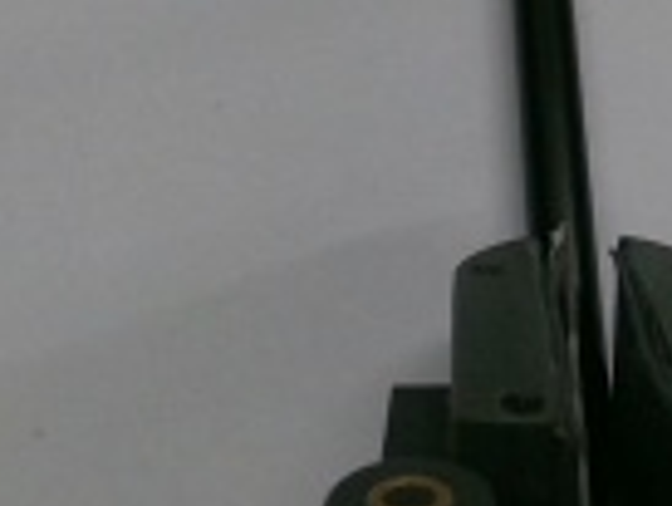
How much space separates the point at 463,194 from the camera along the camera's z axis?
0.398ft

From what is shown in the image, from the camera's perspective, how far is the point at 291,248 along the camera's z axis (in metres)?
0.120

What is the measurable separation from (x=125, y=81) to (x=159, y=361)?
3.5 cm

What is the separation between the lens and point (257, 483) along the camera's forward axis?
111 millimetres

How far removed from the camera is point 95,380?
11.6 cm

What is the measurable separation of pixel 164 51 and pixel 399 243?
0.123 feet

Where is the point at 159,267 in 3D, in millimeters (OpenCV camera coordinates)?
(-19, 2, 120)

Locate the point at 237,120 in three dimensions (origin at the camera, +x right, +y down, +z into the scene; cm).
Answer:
(-1.1, -1.5, 12.7)

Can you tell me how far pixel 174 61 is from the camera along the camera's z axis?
13.0cm

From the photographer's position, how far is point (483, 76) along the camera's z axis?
0.127m

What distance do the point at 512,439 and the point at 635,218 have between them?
0.059 meters

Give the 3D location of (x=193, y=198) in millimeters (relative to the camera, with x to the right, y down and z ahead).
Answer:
(-16, -6, 123)

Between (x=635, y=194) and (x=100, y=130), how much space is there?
2.45 inches

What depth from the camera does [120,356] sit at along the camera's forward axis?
0.384ft

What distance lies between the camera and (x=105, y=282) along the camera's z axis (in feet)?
0.394

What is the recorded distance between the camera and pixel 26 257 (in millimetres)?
122
